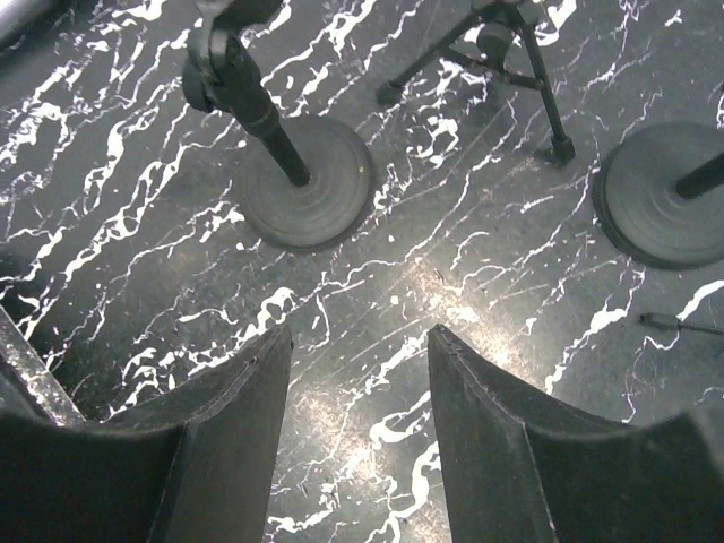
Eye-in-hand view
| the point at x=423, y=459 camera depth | 32.9 centimetres. |
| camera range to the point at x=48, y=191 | 40.4 centimetres. |
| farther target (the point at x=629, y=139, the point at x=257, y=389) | The point at x=629, y=139. |
